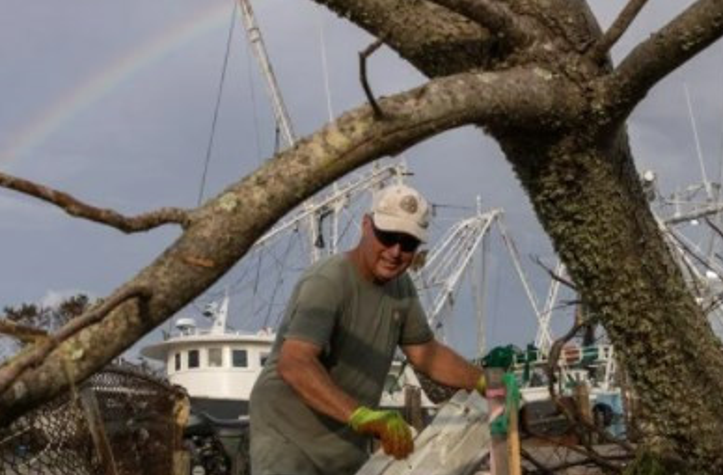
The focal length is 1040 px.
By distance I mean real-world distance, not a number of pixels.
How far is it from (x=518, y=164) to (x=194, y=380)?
27.1 metres

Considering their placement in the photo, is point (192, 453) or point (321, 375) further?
point (192, 453)

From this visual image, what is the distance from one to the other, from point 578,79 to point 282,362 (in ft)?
4.90

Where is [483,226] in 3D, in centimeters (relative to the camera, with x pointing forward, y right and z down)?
(4100, 480, -44)

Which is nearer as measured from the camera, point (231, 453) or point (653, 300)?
point (653, 300)

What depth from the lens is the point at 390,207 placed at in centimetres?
412

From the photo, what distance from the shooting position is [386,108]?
2749mm

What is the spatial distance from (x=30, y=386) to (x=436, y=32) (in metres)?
1.94

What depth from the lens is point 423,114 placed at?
111 inches

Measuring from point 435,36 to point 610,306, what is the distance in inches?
43.8

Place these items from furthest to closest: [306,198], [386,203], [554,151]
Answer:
[386,203], [554,151], [306,198]

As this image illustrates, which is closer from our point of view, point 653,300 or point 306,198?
point 306,198

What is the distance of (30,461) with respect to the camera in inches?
154

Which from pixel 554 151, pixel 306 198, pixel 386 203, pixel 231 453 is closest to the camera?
pixel 306 198

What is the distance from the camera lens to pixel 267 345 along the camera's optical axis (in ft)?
100

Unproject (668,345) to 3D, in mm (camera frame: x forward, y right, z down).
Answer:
(3610, 1067, 376)

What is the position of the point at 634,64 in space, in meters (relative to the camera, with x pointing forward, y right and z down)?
(3.17, 0.83, -0.52)

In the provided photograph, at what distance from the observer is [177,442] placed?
8.35 meters

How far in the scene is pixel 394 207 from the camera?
4.11 meters

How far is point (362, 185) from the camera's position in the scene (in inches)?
1227

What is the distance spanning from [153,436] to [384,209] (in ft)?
10.9

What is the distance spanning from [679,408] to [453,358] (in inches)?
47.5

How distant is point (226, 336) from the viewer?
29.9m
